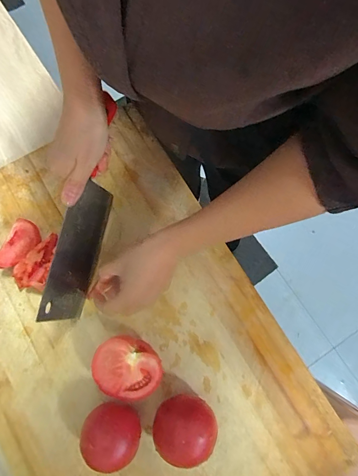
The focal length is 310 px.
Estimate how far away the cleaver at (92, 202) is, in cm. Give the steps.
Endpoints: (116, 105), (54, 321)
Physical size: about 27.3 cm
Size in pixels = sqrt((116 - 54)^2 + (321 - 105)^2) = 225 px
Distance from the camera = focal length * physical size / size in pixels = 310 * 27.3 / 225 = 37.6 cm
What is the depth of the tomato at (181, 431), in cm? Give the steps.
Endpoints: (185, 394), (185, 468)
Physical size: about 8.4 cm
Size in pixels = 468 - 394 = 74 px
Distance from the camera = focal length * physical size / size in pixels = 310 * 8.4 / 74 = 35.2 cm
